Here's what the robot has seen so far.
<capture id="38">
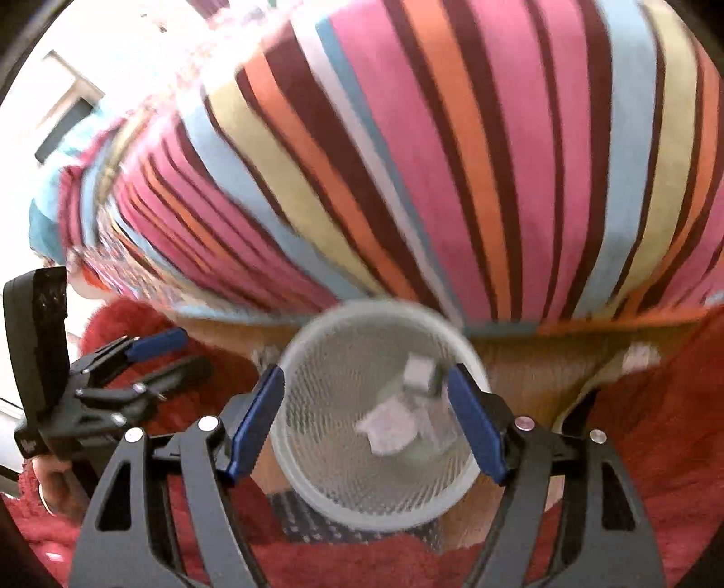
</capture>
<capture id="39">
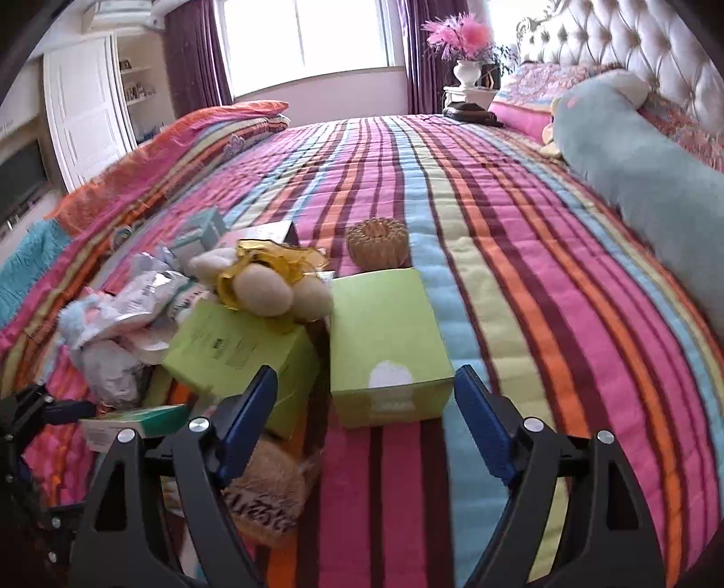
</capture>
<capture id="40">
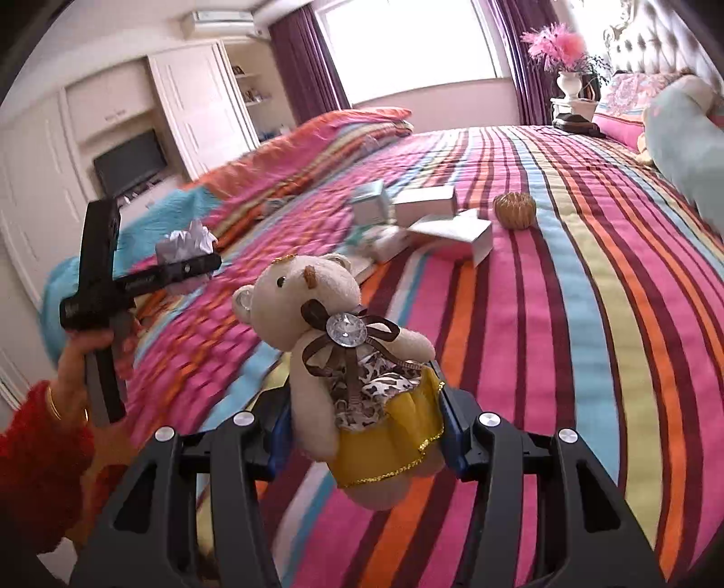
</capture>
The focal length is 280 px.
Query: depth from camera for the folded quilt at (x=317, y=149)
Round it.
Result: around 79 centimeters
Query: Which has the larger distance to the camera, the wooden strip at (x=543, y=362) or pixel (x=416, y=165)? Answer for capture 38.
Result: the wooden strip at (x=543, y=362)
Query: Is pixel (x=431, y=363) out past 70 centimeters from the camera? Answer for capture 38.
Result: no
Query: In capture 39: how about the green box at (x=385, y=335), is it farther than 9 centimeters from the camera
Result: yes
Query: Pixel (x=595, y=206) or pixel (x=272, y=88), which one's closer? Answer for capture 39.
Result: pixel (x=595, y=206)
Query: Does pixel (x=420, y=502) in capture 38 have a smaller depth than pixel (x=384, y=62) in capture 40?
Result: yes
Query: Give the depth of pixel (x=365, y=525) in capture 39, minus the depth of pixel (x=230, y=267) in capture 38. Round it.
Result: -20 centimeters
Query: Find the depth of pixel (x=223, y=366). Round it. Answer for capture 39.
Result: around 13 centimeters
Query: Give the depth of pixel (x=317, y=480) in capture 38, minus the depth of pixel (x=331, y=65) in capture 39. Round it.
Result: -164 centimeters
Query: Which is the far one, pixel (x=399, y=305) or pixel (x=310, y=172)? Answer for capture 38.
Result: pixel (x=399, y=305)
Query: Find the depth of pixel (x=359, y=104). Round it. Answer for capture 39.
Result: around 213 centimeters
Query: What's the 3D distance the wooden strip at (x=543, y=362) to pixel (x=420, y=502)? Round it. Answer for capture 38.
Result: around 30 centimeters
